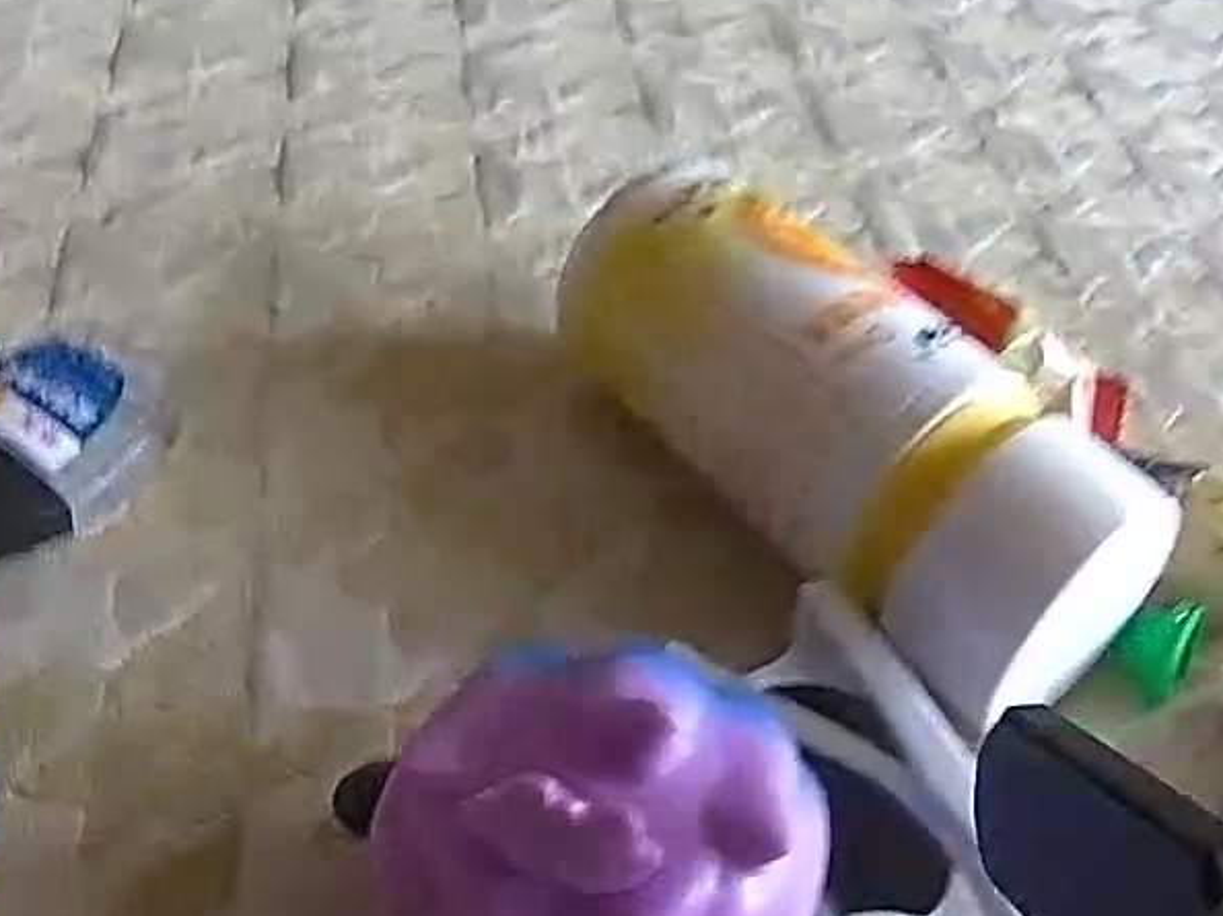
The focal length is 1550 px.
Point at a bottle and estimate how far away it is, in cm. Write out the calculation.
Pixel: (836, 408)
Edge pixels: (756, 528), (956, 323)
Apparent span = √((956 − 756)² + (528 − 323)²) = 286 px
True span ≈ 4.5 cm
Depth = focal length × true span / apparent span = 1550 × 4.5 / 286 = 24.4 cm
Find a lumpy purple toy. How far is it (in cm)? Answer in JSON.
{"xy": [598, 836], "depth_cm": 15.6}
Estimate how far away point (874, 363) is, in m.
0.228
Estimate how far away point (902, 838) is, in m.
0.190
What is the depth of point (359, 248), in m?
0.316
